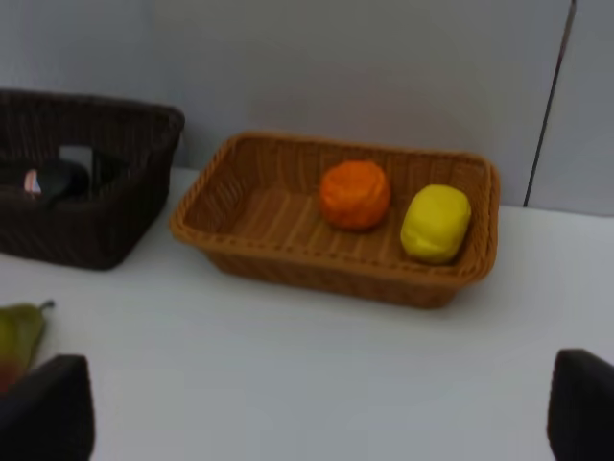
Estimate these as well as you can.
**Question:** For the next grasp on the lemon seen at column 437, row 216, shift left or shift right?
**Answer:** Easy: right.

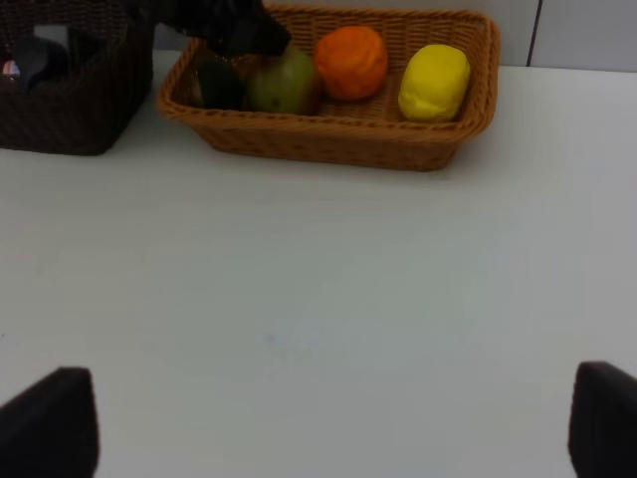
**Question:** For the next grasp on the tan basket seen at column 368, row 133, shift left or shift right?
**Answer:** Easy: right.

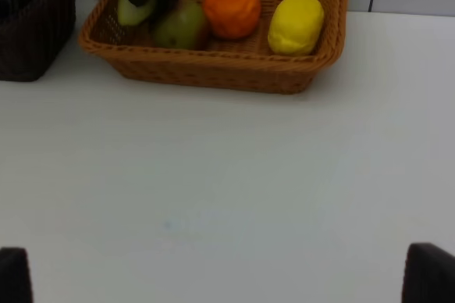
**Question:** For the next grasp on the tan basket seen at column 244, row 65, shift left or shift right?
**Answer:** Easy: right.

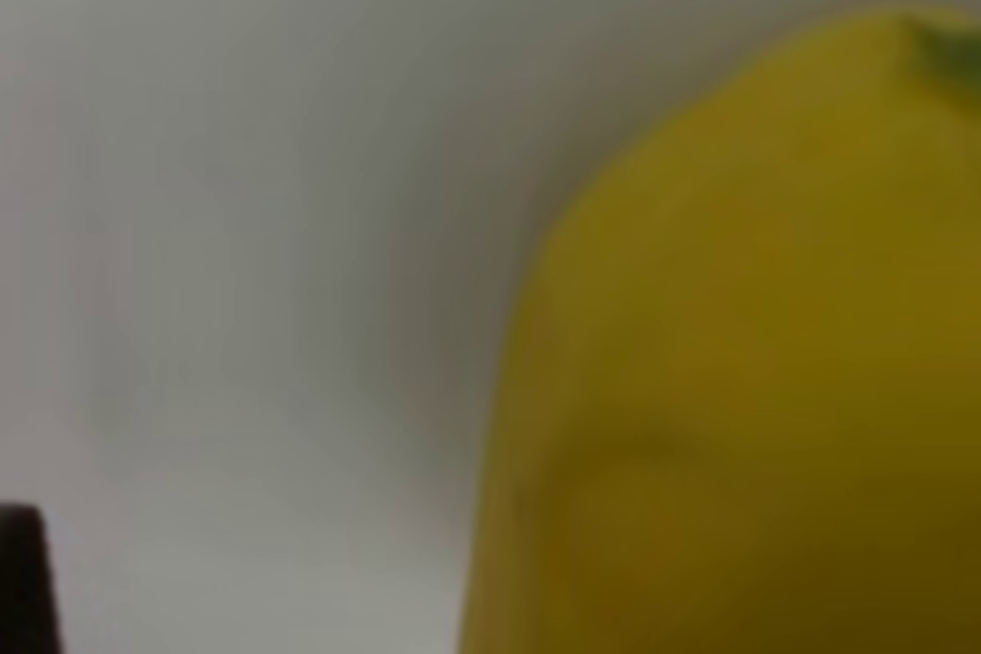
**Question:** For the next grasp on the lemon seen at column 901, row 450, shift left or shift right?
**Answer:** Easy: right.

